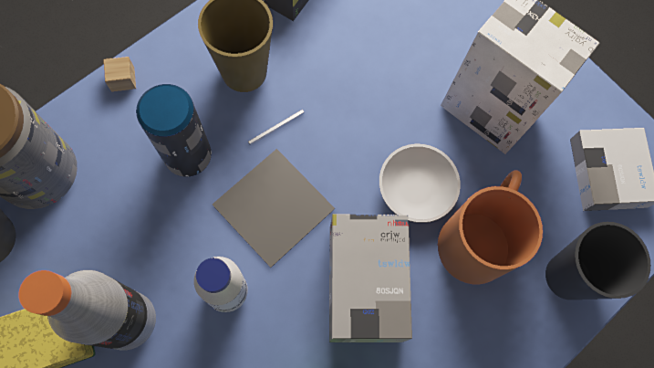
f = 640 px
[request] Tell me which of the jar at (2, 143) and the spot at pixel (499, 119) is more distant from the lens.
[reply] The spot at pixel (499, 119)
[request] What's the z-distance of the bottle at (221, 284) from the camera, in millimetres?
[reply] 577 millimeters
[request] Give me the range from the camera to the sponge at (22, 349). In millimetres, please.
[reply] 630 millimeters
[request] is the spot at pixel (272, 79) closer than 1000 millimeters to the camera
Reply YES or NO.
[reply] YES
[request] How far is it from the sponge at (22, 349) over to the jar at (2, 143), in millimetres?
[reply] 205 millimeters
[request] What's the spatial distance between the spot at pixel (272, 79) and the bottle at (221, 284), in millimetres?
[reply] 282 millimeters
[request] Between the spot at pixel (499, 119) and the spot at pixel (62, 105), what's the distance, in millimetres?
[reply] 491 millimeters
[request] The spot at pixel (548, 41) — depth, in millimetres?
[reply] 595 millimeters
